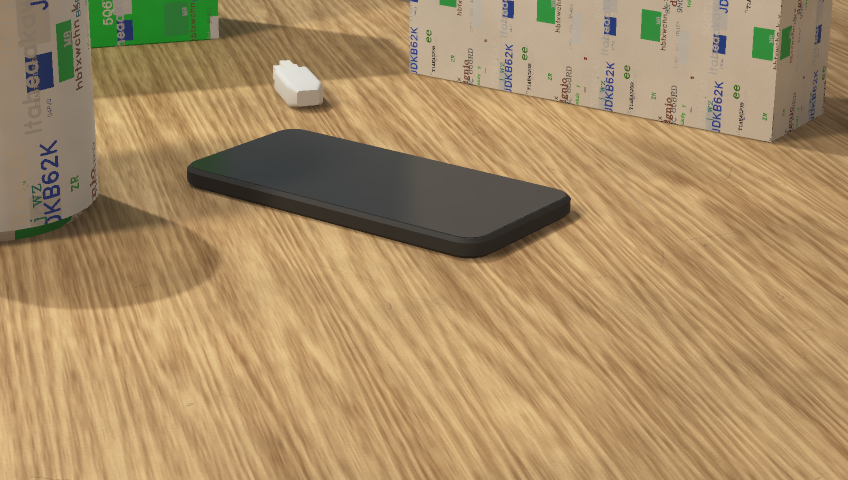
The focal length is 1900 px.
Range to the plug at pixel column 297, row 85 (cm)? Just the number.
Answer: 88.9
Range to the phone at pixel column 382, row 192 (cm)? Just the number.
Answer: 75.5
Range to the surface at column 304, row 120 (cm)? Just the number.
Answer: 87.5
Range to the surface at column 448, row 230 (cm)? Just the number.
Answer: 71.4
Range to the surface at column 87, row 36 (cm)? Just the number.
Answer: 73.0
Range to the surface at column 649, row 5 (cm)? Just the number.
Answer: 86.2
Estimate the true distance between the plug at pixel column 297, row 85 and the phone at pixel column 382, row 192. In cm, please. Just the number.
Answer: 15.1
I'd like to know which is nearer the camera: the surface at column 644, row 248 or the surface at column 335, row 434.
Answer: surface at column 335, row 434
